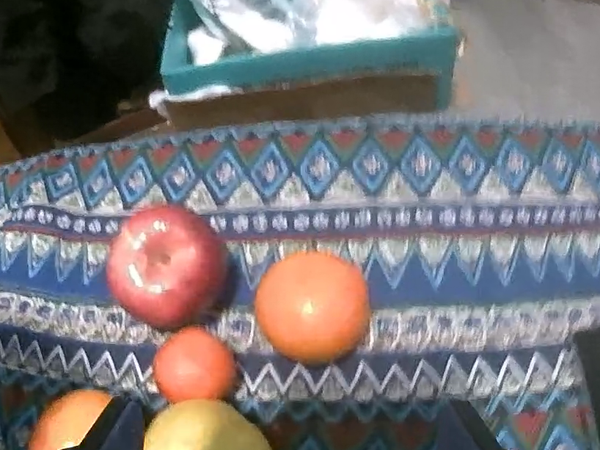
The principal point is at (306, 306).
Identify the red apple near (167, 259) and give its position relative to the camera as x, y, z in centimeters, using the axes x right, y down, z forward.
Answer: (-6.6, -1.6, 24.2)
